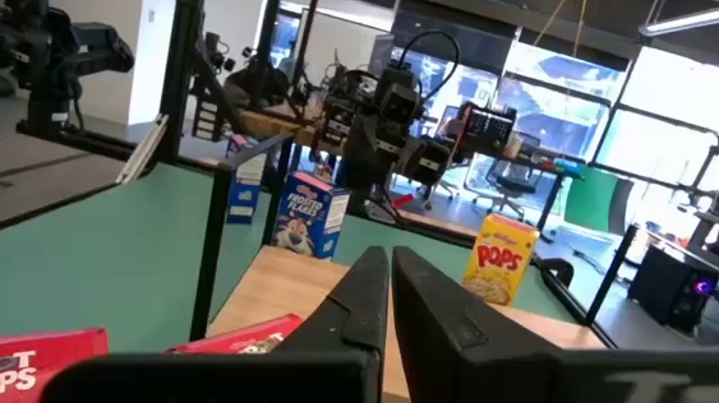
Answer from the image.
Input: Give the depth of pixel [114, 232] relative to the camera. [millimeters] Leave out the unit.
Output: 502
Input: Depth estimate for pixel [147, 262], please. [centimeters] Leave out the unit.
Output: 45.9
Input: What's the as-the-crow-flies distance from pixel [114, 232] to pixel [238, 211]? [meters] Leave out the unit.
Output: 0.169
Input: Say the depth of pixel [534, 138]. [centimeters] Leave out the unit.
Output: 409.2
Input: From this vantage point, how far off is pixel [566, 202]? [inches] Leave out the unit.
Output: 162.2
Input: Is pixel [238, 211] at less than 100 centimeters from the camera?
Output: Yes
